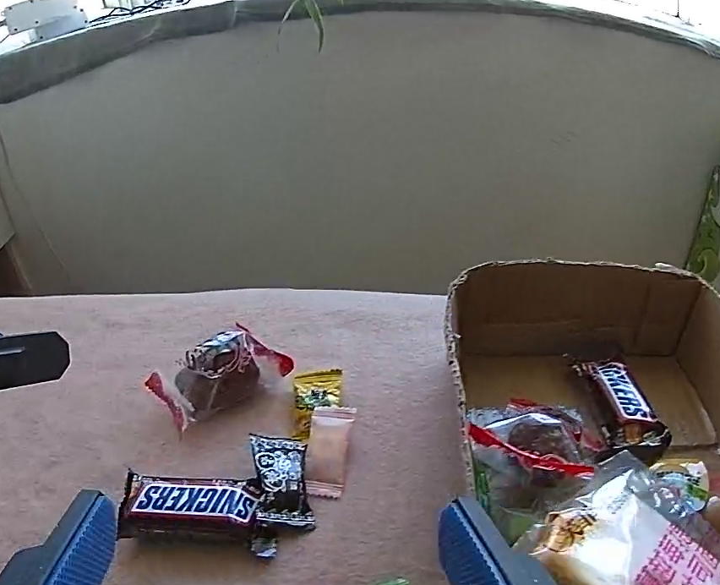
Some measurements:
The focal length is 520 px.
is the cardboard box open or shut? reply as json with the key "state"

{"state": "open"}

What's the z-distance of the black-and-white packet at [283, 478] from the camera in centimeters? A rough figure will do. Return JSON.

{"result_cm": 22}

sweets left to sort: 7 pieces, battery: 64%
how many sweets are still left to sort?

7 pieces

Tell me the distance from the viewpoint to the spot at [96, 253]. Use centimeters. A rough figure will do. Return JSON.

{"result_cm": 80}

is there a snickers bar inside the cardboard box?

yes, there's a snickers bar in the box.

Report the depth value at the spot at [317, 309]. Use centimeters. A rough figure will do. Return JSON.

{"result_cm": 35}

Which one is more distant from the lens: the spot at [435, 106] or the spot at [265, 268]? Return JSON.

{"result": "spot at [265, 268]"}

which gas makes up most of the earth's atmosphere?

nitrogen

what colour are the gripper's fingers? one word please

blue

